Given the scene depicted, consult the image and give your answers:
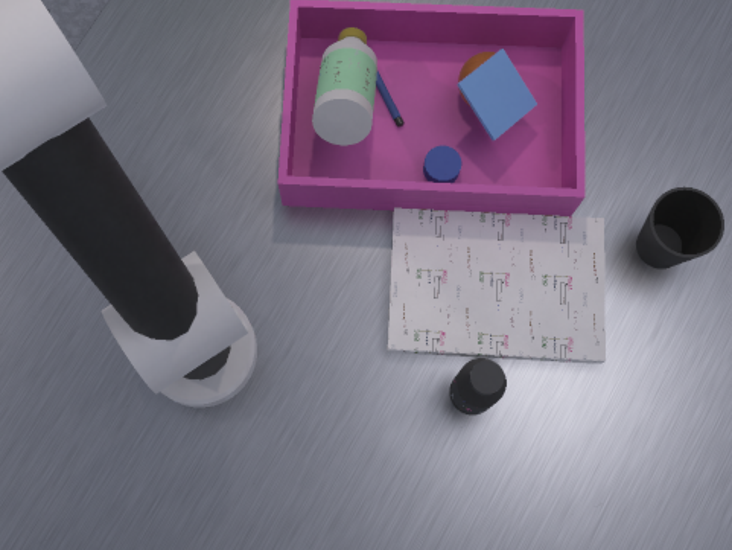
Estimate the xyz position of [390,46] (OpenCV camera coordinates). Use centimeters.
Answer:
(2.7, -24.9, 113.2)

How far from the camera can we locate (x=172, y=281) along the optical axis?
0.804 meters

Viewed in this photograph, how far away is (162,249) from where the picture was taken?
0.781m

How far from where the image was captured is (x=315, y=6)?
41.85 inches

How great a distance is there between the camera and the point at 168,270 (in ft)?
2.603

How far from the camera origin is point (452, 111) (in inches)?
43.94

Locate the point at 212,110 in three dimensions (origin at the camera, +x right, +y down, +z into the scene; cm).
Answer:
(-16.6, -17.8, 111.5)

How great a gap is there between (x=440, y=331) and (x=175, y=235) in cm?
29.3

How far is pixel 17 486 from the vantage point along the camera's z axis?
1.023 metres

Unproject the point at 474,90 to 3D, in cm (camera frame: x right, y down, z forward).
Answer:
(10.8, -18.4, 104.0)

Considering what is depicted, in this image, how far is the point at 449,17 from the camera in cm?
107.5

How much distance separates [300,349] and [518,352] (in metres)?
0.218

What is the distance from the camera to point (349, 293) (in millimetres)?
1073

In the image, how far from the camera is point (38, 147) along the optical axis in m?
0.627

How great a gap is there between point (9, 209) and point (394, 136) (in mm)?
416
